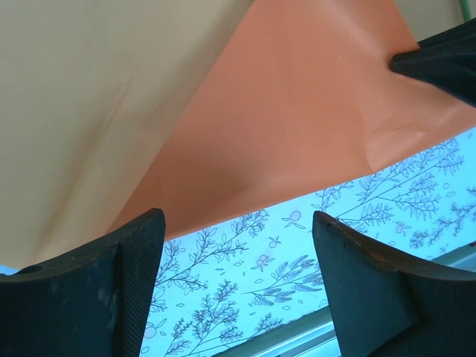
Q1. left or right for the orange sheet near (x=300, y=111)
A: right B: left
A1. A

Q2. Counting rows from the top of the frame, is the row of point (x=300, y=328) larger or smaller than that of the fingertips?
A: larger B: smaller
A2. A

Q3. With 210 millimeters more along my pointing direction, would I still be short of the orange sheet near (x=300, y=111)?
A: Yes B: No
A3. B

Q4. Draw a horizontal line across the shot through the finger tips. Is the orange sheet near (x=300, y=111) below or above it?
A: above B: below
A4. A

